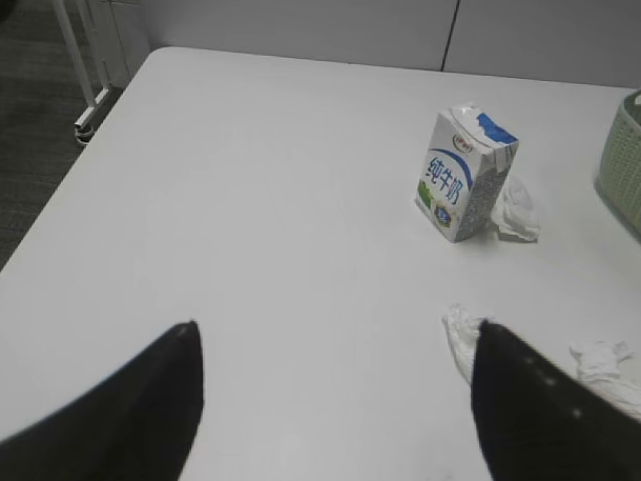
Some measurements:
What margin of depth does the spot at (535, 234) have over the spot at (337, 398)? Just about 0.110 m.
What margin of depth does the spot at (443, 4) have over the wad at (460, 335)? Just about 0.231 m.
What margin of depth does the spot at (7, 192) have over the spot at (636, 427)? Just about 1.449 m.
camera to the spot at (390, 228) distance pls 0.494 m.
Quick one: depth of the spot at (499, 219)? I'd say 0.495 m.
